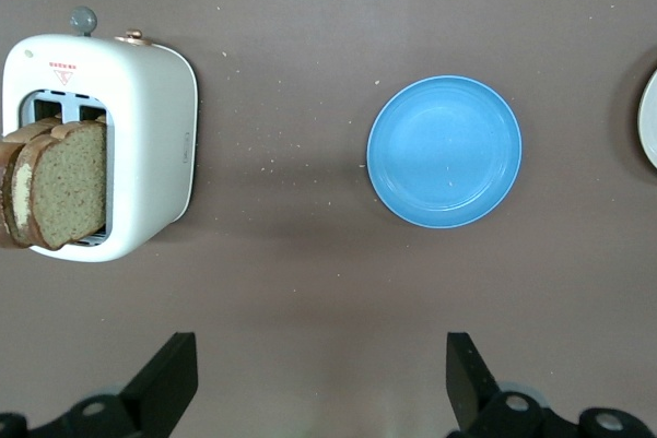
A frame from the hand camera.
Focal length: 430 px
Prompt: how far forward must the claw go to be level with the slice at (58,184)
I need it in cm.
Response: 20.2

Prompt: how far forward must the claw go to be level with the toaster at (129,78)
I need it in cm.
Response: 23.7

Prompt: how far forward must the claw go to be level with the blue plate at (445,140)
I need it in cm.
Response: 40.1

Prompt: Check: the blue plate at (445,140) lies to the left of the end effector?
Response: No

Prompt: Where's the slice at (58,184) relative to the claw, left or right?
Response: left

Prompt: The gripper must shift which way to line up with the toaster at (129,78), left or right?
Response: left

